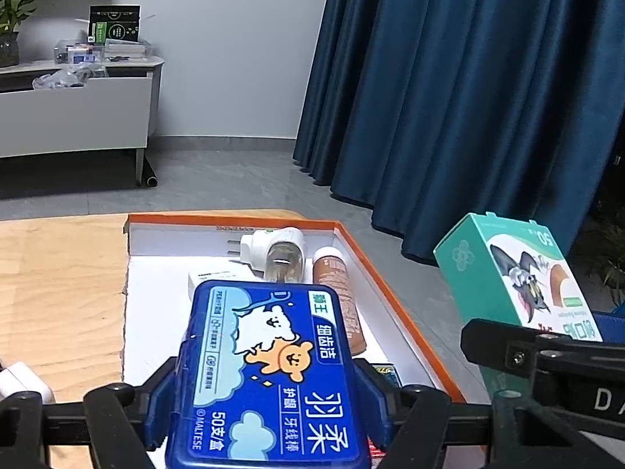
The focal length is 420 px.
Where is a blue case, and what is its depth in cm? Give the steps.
Location: (265, 401)
Edges: (178, 383), (354, 384)
Size in pixels = sqrt((354 - 178)^2 + (384 - 383)^2) = 176 px
Real size: about 5.6 cm
Depth = focal length * real size / size in pixels = 420 * 5.6 / 176 = 13.4 cm
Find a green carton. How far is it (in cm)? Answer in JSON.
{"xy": [504, 270], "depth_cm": 16.0}
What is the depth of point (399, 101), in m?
1.405
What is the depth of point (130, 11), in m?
1.326
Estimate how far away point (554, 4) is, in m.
0.733
